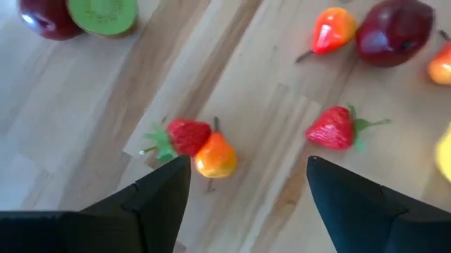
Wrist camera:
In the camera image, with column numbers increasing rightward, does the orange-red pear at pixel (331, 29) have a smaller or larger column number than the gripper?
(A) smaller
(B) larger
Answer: B
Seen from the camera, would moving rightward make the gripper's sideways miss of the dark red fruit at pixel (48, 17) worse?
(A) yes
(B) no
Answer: A
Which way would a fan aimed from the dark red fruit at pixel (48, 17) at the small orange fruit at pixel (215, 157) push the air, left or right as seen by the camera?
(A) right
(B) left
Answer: A
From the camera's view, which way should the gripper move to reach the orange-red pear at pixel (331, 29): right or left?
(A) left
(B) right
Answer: B
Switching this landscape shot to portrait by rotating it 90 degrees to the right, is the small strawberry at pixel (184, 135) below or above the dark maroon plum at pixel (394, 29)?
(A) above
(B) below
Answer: A
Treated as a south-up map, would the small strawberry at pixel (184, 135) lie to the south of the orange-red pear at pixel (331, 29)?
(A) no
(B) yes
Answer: A
